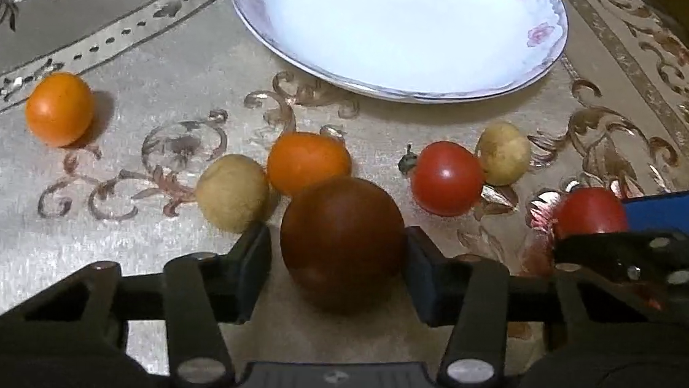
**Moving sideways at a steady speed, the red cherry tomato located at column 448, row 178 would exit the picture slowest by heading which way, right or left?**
Left.

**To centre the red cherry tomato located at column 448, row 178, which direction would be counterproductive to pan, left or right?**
Left.

